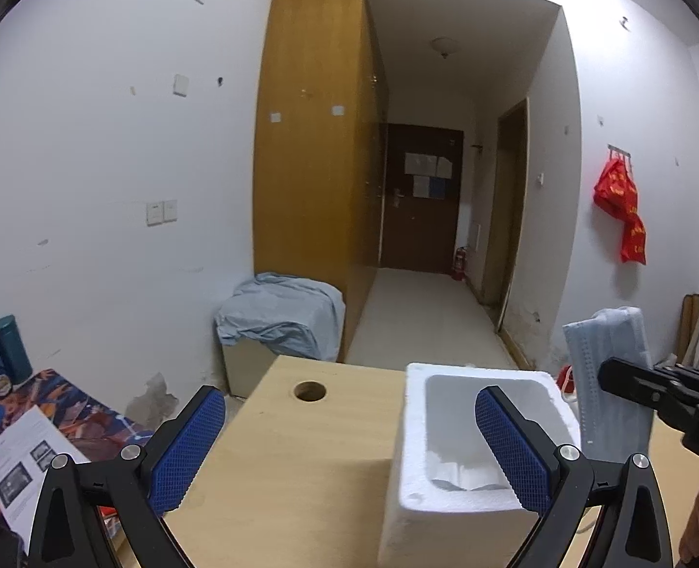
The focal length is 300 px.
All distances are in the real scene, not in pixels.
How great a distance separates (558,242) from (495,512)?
1833 mm

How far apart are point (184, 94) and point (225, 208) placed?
2.072 ft

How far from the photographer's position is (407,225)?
13.250ft

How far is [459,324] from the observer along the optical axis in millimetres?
2569

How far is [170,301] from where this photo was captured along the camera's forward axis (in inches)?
41.44

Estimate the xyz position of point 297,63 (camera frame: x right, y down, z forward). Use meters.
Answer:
(-0.298, -1.289, 1.375)

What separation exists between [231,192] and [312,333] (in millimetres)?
840

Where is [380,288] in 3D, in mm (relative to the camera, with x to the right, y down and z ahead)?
(353, 49, 3391)

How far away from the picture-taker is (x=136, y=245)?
842 mm

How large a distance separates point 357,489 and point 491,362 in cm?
196.4

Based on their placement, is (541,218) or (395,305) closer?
(541,218)

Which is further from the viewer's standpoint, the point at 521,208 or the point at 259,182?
the point at 521,208

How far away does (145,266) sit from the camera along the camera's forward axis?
899 mm

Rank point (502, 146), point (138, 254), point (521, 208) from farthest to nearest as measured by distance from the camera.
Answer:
1. point (502, 146)
2. point (521, 208)
3. point (138, 254)

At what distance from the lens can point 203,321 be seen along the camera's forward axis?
51.12 inches

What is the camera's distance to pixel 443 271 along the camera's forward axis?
4.125 m

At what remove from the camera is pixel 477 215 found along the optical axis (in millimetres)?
3435

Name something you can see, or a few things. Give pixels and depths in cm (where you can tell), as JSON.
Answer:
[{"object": "box", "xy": [413, 454], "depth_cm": 19.3}, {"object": "mask", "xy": [605, 418]}]
